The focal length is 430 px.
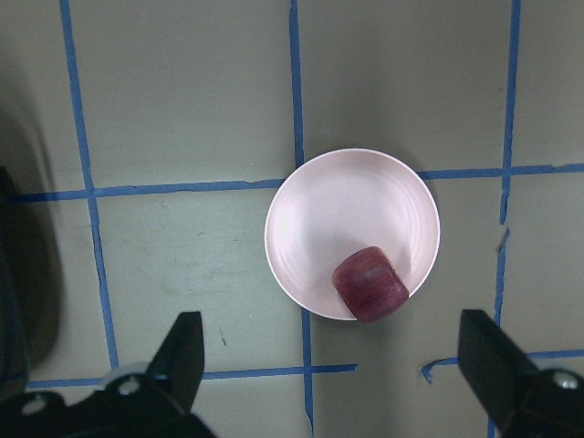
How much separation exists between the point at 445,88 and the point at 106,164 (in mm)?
385

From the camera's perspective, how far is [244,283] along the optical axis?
1.670 feet

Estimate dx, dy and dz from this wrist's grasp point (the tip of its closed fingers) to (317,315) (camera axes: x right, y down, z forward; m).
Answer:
(0.010, 0.081, 0.362)

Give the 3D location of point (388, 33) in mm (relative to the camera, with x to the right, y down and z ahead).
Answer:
(95, -198, 457)

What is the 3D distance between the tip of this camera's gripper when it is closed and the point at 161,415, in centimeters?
8.5

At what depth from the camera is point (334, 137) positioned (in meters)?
0.478

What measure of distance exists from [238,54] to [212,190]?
0.493 feet

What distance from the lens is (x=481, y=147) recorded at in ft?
1.593

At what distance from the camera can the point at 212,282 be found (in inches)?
19.97

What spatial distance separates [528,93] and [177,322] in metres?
0.481

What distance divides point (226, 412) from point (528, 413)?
1.724ft

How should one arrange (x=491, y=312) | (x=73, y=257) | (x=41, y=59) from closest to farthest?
(x=41, y=59)
(x=73, y=257)
(x=491, y=312)

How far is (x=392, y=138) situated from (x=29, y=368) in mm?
487

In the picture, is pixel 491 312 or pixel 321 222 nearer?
pixel 321 222

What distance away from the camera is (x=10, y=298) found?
0.446m

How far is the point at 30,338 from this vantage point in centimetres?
51.3

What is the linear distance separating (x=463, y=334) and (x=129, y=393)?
0.340 ft

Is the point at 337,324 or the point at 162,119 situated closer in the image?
the point at 162,119

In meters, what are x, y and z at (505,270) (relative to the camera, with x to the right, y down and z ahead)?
(0.250, 0.064, 0.517)

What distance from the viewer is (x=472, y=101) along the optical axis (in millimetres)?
475

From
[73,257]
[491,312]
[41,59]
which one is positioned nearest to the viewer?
[41,59]

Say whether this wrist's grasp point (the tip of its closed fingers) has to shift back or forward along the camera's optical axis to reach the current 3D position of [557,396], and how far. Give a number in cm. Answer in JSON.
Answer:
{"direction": "back", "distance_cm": 6.7}

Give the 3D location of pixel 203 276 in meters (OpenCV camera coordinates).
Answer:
(-0.114, 0.070, 0.506)

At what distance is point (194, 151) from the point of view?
0.475 meters

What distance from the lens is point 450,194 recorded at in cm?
49.6

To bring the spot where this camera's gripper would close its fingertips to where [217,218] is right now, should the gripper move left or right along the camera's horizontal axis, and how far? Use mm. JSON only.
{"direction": "left", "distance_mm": 106}

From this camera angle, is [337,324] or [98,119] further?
[337,324]
